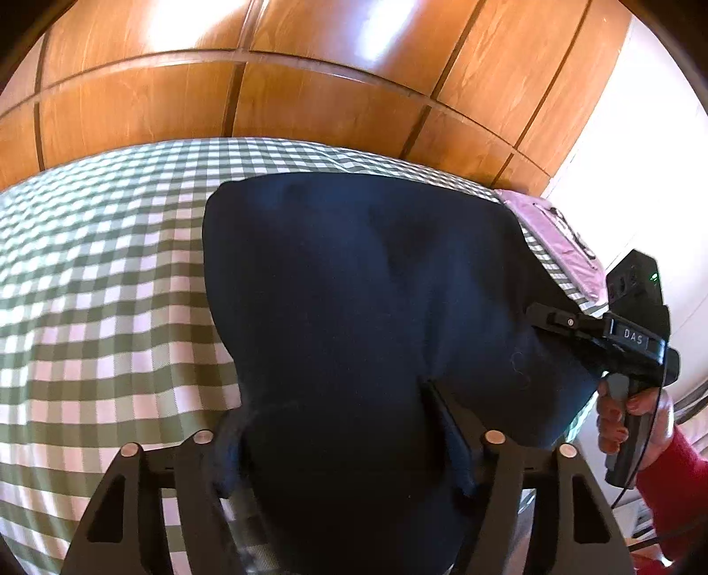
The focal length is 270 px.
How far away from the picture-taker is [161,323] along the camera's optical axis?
143mm

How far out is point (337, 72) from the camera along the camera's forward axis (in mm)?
344

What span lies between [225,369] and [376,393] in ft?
0.289

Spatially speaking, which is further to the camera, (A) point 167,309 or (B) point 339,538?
(A) point 167,309

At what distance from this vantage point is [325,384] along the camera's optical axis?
106mm

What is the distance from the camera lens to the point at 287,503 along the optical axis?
0.076 metres

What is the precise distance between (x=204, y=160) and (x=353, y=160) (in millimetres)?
232

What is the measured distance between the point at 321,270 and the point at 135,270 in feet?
0.490

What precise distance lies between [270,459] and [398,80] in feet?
1.946

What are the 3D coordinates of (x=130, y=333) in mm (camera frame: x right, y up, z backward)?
(-138, -17, -131)

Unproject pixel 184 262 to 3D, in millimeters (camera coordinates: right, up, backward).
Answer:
(-124, 34, -178)

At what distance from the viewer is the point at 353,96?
1.295ft

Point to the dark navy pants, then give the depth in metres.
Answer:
[363,309], 0.130 metres

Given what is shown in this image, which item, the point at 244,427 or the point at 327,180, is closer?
the point at 244,427

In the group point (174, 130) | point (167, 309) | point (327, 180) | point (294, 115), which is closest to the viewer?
point (167, 309)

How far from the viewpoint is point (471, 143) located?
1.871 feet

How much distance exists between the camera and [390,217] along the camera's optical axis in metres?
0.174

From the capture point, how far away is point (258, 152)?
319 millimetres

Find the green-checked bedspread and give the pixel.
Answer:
(102, 300)
